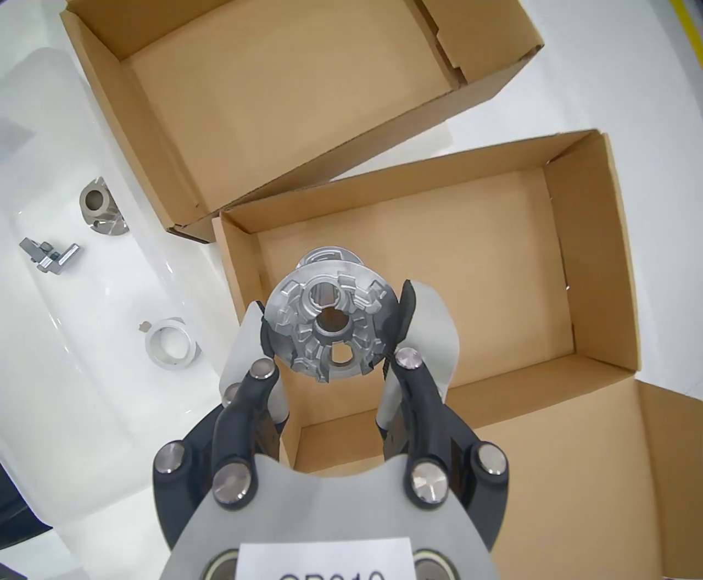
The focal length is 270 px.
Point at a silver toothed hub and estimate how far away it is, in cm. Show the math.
Pixel: (330, 301)
Edge pixels: (285, 277), (379, 361)
Size in the image = sqrt((379 - 285)^2 + (361 - 277)^2) = 126 px
Physical size: about 5.2 cm
Distance from the camera = focal length * physical size / size in the image = 270 * 5.2 / 126 = 11.1 cm
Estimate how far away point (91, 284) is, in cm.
25.5
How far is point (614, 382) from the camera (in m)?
0.20
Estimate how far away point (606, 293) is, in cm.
21.9
